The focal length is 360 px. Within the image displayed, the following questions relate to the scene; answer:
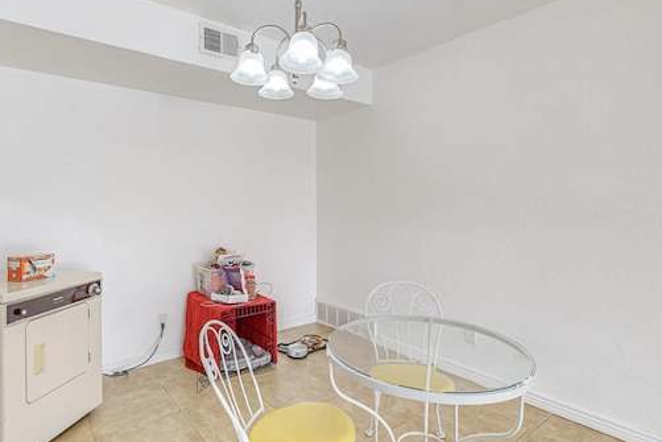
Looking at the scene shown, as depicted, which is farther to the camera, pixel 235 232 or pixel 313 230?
pixel 313 230

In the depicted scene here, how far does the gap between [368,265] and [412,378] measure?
5.86ft

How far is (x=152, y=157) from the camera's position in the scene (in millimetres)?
2713

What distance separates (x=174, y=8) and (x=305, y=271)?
2.63 m

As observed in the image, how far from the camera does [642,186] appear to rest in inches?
80.6

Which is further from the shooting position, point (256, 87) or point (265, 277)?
point (265, 277)

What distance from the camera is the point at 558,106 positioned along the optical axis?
2269 mm

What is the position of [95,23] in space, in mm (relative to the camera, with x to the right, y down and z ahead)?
(-1308, -1097, 1805)

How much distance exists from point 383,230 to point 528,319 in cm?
125

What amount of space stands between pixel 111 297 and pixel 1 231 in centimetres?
83

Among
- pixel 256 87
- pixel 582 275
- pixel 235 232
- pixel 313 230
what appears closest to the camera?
pixel 582 275

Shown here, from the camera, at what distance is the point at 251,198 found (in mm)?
3348

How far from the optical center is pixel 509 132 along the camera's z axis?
8.11 feet

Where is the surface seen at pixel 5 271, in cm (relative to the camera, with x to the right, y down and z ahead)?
(-212, 33, 213)

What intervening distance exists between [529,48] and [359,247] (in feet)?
6.59

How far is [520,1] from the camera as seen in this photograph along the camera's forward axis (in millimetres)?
2240

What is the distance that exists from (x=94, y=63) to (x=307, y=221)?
2.36 metres

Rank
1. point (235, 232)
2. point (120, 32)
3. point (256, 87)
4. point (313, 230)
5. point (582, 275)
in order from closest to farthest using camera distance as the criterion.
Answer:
point (120, 32) < point (582, 275) < point (256, 87) < point (235, 232) < point (313, 230)

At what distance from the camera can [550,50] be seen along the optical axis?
2.28 meters

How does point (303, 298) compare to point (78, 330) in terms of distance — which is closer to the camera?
point (78, 330)

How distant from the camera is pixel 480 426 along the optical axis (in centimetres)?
221

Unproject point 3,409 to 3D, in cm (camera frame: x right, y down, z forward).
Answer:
(-152, 87, 154)

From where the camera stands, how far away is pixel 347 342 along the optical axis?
1.85 metres
